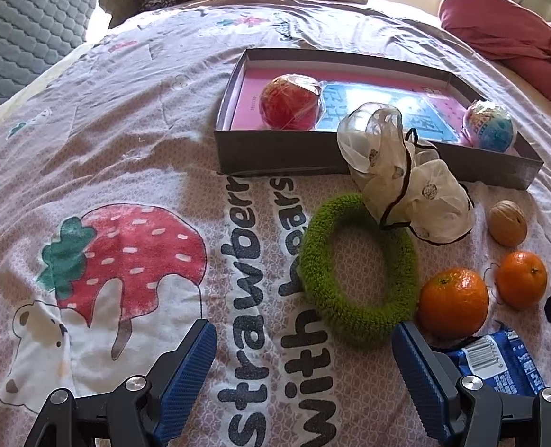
From where the picture was taken, point x=177, y=380 is about 3 inches away.
Relative to the camera, point x=82, y=385 sits at a depth of 4 inches.
The z-distance from the camera to point x=338, y=326 is 5 inches.
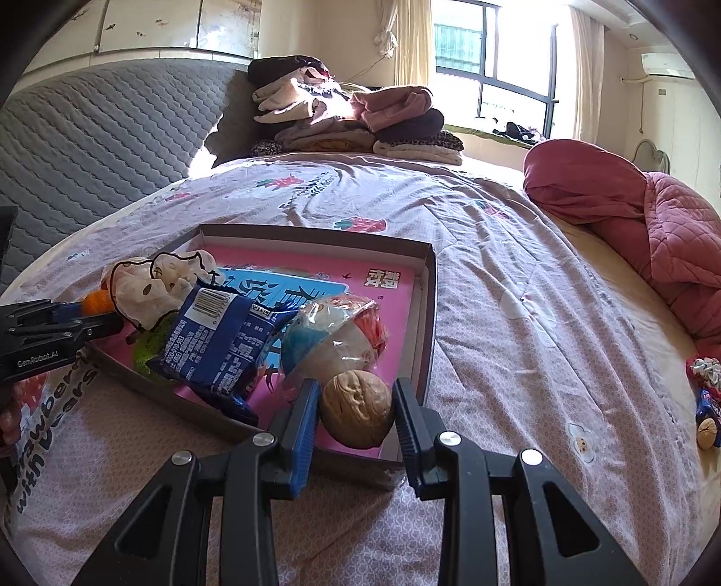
From where the picture was taken, point x=387, y=130 is about 37 inches away.
Relative to the camera, point x=428, y=122 sits at a depth of 36 inches.
The z-distance from the camera to point x=365, y=83 is 75 inches.
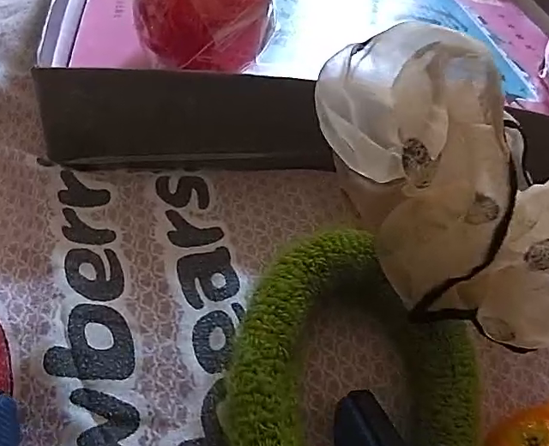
From where the picture was taken, point x=162, y=381 is about 5 inches away.
Relative to the camera, point x=25, y=428 sits at a depth of 4 inches.
The z-distance from the camera to point x=404, y=345 is 5 inches.
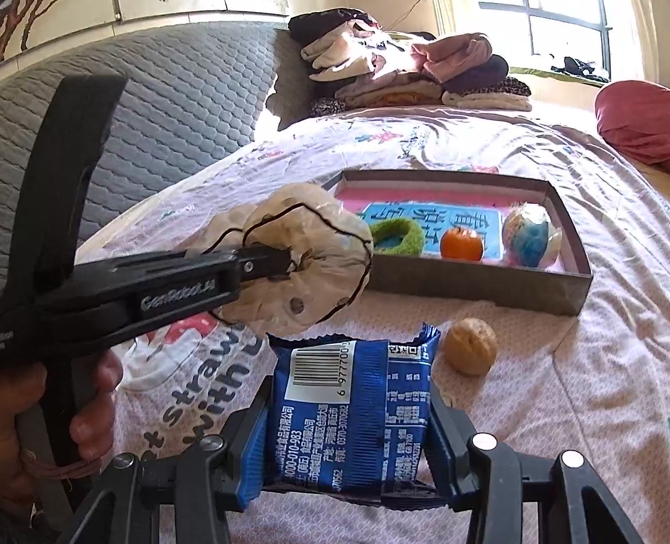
From where the picture was taken, point x=464, y=281 is about 9 inches away.
Relative to the camera, point x=311, y=410 sits at a depth of 3 inches.
The z-distance from the camera to point x=560, y=336 is 7 inches.
